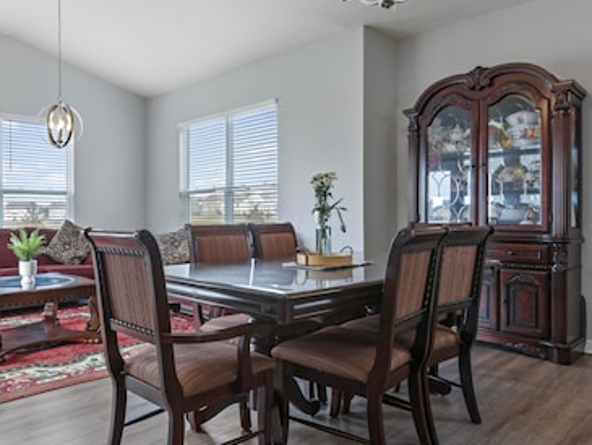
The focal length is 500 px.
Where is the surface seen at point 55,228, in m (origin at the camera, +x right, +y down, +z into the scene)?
(-3.03, 0.07, 6.04)

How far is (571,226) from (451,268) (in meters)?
1.95

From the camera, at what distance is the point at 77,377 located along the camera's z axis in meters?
3.03

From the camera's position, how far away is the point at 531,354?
380cm

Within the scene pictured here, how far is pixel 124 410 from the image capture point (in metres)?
1.94

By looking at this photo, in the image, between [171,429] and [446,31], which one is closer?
[171,429]

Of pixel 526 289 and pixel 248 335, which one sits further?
pixel 526 289

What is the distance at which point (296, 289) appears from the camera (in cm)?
182

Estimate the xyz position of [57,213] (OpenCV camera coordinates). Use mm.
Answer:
(-3086, -116, 6197)

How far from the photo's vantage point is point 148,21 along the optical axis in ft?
16.5

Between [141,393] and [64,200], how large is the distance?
5150 millimetres

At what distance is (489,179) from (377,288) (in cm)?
232

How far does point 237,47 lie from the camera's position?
5364mm

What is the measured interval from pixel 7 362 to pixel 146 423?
1522 mm

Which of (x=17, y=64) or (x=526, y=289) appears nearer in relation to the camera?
(x=526, y=289)

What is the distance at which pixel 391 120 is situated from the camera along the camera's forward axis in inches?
196

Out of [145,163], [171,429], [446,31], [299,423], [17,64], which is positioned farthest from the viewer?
[145,163]

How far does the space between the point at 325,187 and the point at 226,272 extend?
672 millimetres

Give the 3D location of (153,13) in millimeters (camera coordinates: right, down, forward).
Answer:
(-1422, -2059, 4869)

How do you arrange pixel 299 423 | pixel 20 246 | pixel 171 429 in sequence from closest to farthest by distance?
pixel 171 429, pixel 299 423, pixel 20 246

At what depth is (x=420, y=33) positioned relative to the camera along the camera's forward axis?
15.9 feet

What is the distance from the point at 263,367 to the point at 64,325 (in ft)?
10.4

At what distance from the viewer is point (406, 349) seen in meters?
2.19
